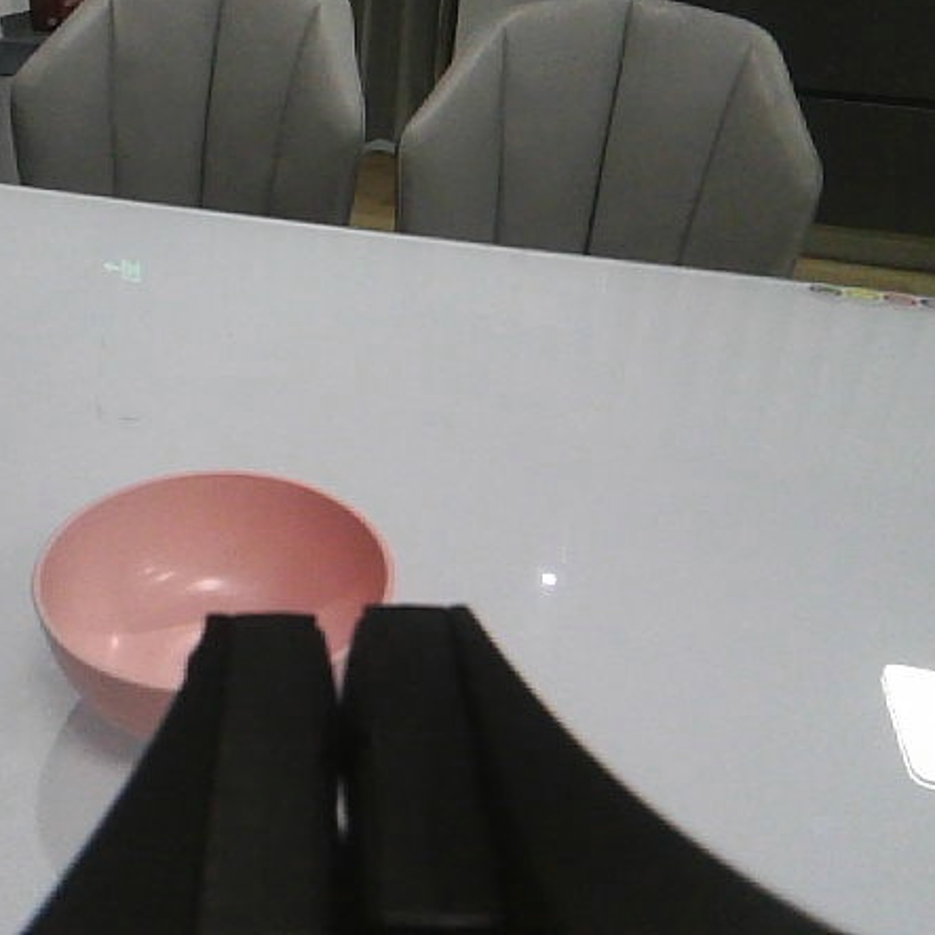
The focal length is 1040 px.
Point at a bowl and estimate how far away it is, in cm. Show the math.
Location: (167, 554)
Edges: (50, 643), (370, 527)
Size in pixels = √((370 − 50)² + (643 − 527)²) = 340 px
True size ≈ 13.2 cm
Depth = focal length × true size ÷ size in pixels = 1040 × 13.2 ÷ 340 = 40.4 cm
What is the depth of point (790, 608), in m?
0.480
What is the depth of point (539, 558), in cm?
50.4
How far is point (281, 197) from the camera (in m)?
1.380
